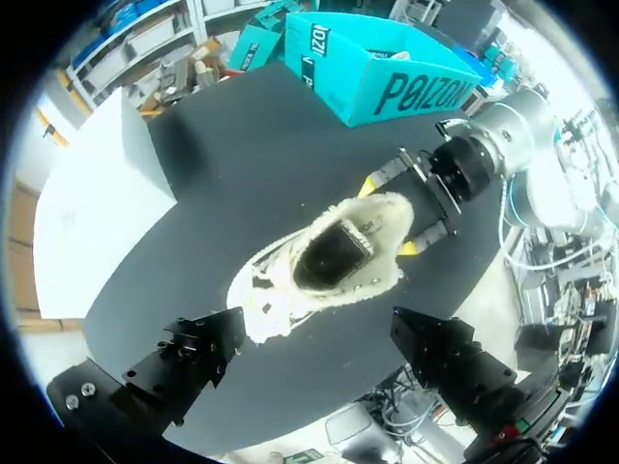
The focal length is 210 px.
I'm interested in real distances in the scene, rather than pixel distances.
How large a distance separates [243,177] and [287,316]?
21.2 centimetres

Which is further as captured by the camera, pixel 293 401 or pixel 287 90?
pixel 287 90

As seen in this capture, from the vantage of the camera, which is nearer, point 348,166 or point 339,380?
point 339,380

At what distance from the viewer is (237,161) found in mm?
288

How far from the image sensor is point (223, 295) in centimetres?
24.4

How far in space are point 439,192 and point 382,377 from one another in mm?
268

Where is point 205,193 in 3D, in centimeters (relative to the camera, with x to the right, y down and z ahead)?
(-17.5, -7.2, 27.0)

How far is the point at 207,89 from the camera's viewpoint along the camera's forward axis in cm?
32.3

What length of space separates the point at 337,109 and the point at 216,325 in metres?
0.38

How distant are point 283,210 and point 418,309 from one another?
24.7cm

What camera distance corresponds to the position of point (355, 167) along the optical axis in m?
0.31

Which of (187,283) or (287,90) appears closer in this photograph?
(187,283)

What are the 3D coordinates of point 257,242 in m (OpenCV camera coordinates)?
(-0.084, 0.002, 0.265)

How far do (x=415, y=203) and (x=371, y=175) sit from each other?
0.11 m

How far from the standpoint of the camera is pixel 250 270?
21.0 cm

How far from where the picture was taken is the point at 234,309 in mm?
94

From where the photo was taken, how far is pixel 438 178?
210 mm

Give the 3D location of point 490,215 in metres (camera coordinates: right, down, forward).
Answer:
(0.381, -0.058, 0.339)

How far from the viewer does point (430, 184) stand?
21.7cm

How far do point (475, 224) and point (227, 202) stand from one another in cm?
44.7

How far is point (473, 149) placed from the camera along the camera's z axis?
0.15 m
